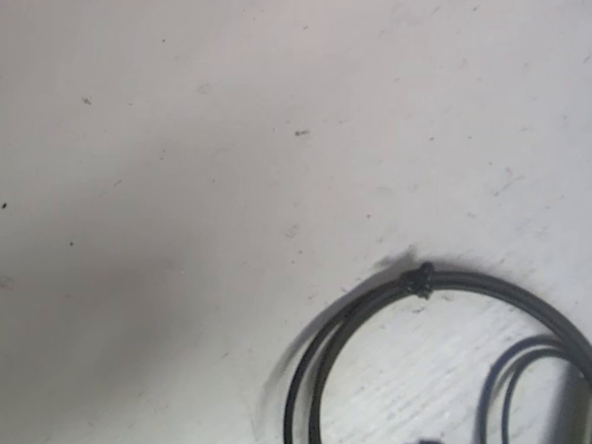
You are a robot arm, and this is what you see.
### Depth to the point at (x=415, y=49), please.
Around 17.9 cm.

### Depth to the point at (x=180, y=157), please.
Around 17.0 cm.

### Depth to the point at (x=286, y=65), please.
Around 17.4 cm.

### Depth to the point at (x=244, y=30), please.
Around 17.2 cm.

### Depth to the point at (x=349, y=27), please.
Around 17.6 cm.

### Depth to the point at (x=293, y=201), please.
Around 17.6 cm.

